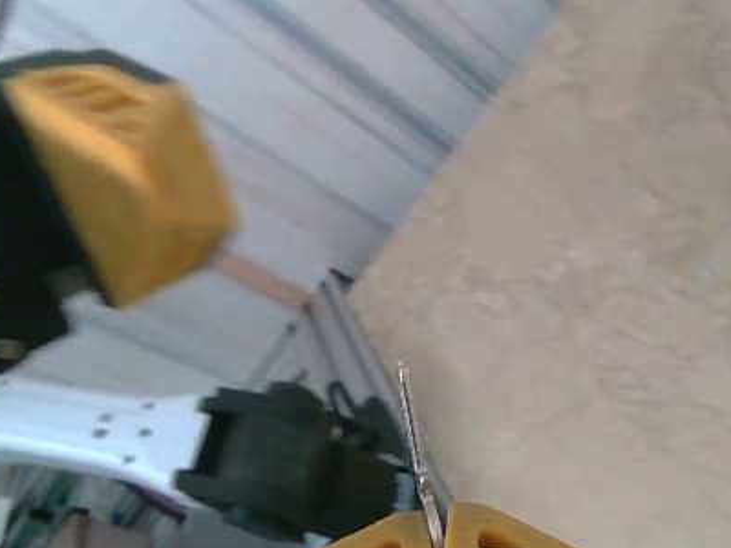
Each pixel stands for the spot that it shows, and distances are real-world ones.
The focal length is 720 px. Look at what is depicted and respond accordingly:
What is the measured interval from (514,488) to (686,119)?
0.860 ft

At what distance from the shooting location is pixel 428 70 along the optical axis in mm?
714

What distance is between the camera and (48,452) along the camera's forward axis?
1.515 ft

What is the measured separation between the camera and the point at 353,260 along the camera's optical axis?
2.573ft

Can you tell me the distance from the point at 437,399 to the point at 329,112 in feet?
1.046

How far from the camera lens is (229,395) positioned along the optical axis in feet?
1.481

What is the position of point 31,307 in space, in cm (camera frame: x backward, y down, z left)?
(-18.7, 0.8, 8.2)

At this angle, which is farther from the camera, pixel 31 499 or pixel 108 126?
pixel 31 499

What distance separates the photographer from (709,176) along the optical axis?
1.366 feet

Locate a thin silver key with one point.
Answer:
(417, 461)

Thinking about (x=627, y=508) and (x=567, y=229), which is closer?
(x=627, y=508)

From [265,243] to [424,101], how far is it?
0.713 ft

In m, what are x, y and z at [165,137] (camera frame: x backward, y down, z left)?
(-0.143, -0.026, 0.038)

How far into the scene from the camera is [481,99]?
0.740m

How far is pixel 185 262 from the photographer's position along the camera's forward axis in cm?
15.9

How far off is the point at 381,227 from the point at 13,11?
378mm

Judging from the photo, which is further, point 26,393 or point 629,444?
point 26,393

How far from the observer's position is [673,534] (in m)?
0.334
